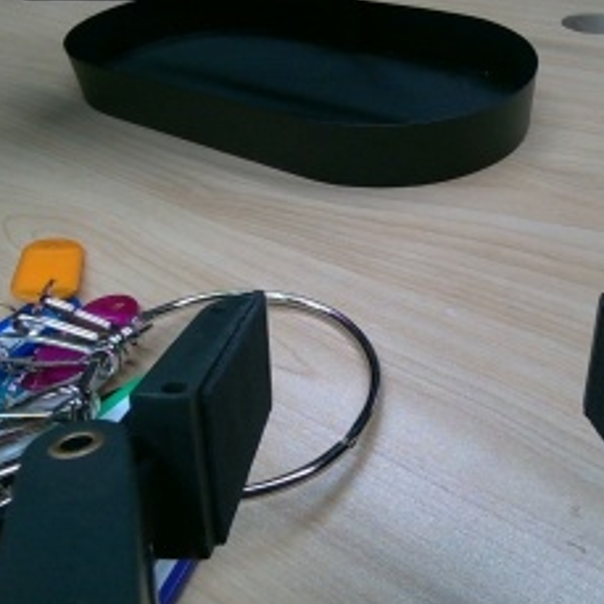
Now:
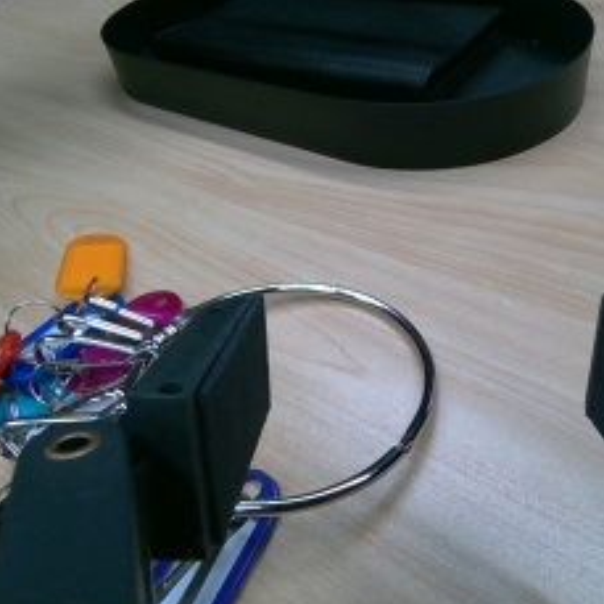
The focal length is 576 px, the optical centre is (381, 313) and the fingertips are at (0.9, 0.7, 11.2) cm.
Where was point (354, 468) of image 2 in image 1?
[300, 462]
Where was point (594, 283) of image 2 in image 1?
[532, 296]
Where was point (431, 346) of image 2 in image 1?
[378, 351]
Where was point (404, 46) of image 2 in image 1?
[363, 71]
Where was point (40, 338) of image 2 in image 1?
out of view
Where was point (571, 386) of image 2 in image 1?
[507, 389]
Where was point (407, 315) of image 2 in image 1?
[357, 322]
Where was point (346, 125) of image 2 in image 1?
[306, 142]
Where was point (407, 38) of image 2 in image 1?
[365, 64]
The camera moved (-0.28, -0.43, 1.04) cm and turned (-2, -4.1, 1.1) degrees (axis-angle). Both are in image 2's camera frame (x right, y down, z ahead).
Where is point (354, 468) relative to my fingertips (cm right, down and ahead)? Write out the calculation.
Match in image 1: (300, 462)
Lens distortion: small
With the camera's turn undone = (300, 462) rotated by (2, 4.1, -1.1) degrees = (345, 441)
Disparity in y = 441 - 468 = -27 px
Pixels from centre = 441 - 313 = 128 px
Depth = (focal length * move down - pixels from centre * move ahead) / disparity = (576 * (-0.43) - 128 * 1.04) / (-27) = (-247.68 - 133.12) / (-27) = -380.8 / (-27) = 14.1 cm
Right of the camera = (x - centre x) * depth / focal length = (354 - 381) * 14.1 / 576 = -0.7 cm
Down from the camera = (y - centre y) * depth / focal length = (468 - 313) * 14.1 / 576 = 3.8 cm
From the fingertips = (right, down, depth) - fingertips = (-0.7, 3.8, 14.1) - (0.9, 0.7, 11.2) = (-1.6, 3.1, 2.9) cm
Between the fingers? no
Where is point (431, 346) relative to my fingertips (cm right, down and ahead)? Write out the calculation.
Match in image 1: (378, 351)
Lens distortion: small
With the camera's turn undone = (378, 351) rotated by (2, 4.1, -1.1) degrees = (420, 331)
Disparity in y = 331 - 346 = -15 px
Pixels from centre = 331 - 313 = 18 px
Depth = (focal length * move down - pixels from centre * move ahead) / disparity = (576 * (-0.43) - 18 * 1.04) / (-15) = (-247.68 - 18.72) / (-15) = -266.4 / (-15) = 17.8 cm
Right of the camera = (x - centre x) * depth / focal length = (431 - 381) * 17.8 / 576 = 1.5 cm
Down from the camera = (y - centre y) * depth / focal length = (346 - 313) * 17.8 / 576 = 1.0 cm
From the fingertips = (right, down, depth) - fingertips = (1.5, 1.0, 17.8) - (0.9, 0.7, 11.2) = (0.6, 0.3, 6.6) cm
Between the fingers? no
